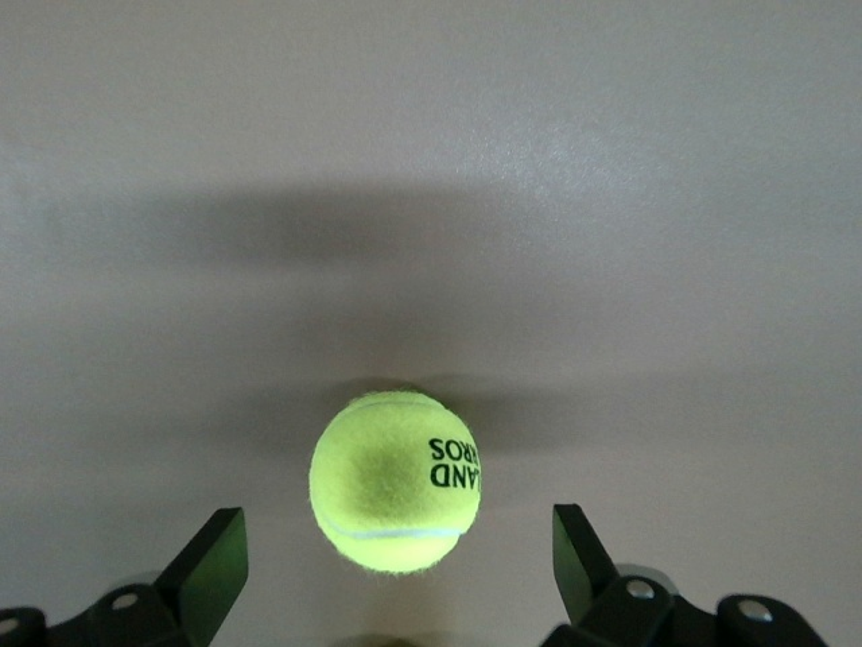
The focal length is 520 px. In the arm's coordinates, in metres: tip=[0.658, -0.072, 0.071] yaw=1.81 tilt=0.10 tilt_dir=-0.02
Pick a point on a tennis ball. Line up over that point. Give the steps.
Tennis ball: at (396, 481)
Where the gripper would land: (405, 480)
Gap right in the picture ≈ -0.003 m
Gap up in the picture ≈ 0.000 m
Picture right, in the arm's axes = (cos(yaw), sin(yaw)) = (cos(1.81), sin(1.81)) = (-0.237, 0.972)
Picture up, in the arm's axes = (-sin(yaw), cos(yaw)) = (-0.972, -0.237)
Move = gap right * picture right + gap up * picture up = -0.003 * (-0.237, 0.972) + 0.000 * (-0.972, -0.237) = (0.001, -0.003) m
New position = tip + move = (0.658, -0.072) + (0.001, -0.003) = (0.659, -0.075) m
Length of the move = sqrt(0.001^2 + (-0.003)^2) = 0.003 m
Already lined up (within 0.02 m)? 0.003 < 0.02, so yes
